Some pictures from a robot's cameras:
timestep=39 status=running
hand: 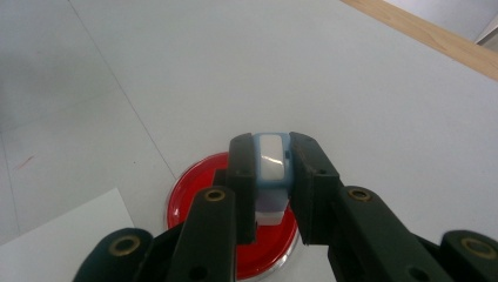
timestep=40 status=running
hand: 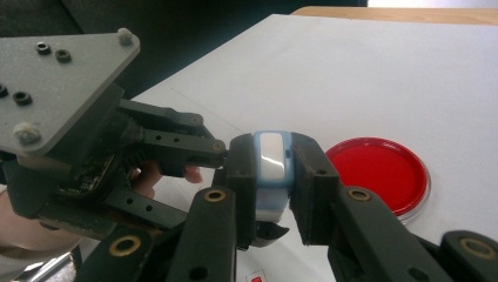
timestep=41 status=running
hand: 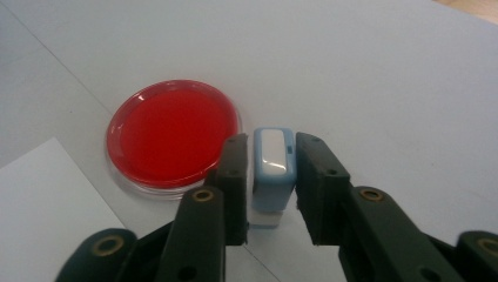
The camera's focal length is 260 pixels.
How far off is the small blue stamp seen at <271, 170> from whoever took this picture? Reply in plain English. Maybe 8.6 centimeters.
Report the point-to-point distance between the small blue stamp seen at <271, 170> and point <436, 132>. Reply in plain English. Close to 14.2 centimeters.
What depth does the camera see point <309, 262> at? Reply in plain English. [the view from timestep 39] Roughly 14.5 centimeters from the viewpoint.
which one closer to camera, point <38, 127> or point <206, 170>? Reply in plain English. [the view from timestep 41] That's point <206, 170>.
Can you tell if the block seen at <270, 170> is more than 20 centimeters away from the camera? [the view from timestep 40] Nope.
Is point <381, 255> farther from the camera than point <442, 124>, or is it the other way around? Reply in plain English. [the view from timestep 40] It's point <442, 124>.
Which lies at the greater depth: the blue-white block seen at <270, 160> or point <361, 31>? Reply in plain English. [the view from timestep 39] Point <361, 31> lies farther out.
